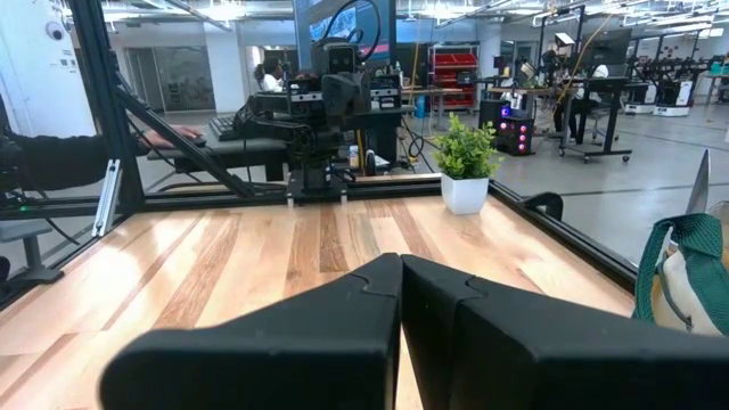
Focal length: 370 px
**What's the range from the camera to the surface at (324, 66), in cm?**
It's 62.4 centimetres away.

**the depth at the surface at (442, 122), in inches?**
Looks like 193.5 inches.

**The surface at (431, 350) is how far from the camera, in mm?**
78 millimetres or so.

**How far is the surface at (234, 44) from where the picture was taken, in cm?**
435.3 centimetres, roughly.

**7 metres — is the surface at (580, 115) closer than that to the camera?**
yes

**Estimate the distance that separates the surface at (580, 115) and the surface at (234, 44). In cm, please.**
About 403.7 centimetres, straight-line.

